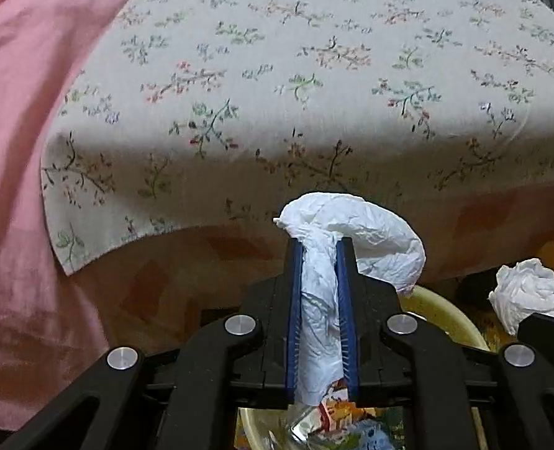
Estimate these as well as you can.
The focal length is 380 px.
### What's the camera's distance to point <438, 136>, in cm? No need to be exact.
Roughly 22 centimeters from the viewpoint.

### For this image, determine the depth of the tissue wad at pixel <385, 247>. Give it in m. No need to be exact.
It's about 0.13 meters away.

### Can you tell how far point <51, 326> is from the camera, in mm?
About 206 millimeters from the camera.

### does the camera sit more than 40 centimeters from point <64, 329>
No.

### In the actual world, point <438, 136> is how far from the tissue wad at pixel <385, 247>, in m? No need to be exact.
Around 0.13 meters.

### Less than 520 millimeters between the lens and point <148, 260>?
Yes.

